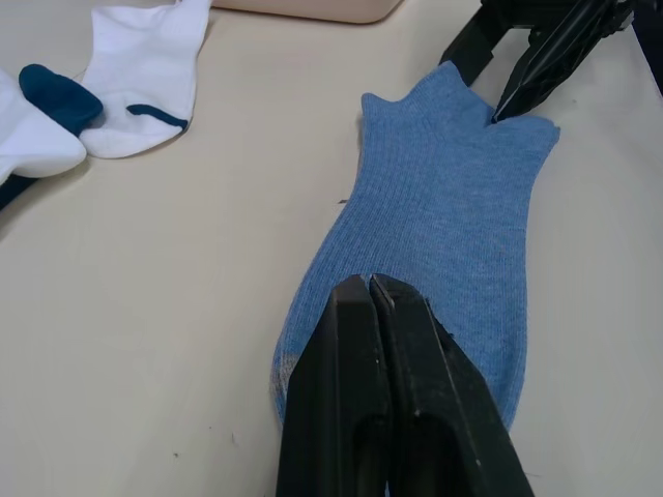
How far into the scene is the point at x=170, y=451, counting from the camera?
Answer: 12.2 cm
Camera distance of the point at x=249, y=480?
Answer: 11.7 cm
What is the true 3D distance from the point at x=486, y=236 to the point at x=249, y=363?
Answer: 10.2 cm
What's the depth of the point at x=486, y=236 in this frame?
Answer: 16.2 cm
I want to know how far the point at x=249, y=363 is from the camera.
Answer: 14.0 cm
In terms of distance to the camera, which is greater: the point at x=123, y=40 or the point at x=471, y=163?
Answer: the point at x=123, y=40
Say the depth of the point at x=449, y=123.
Answer: 21.4 cm
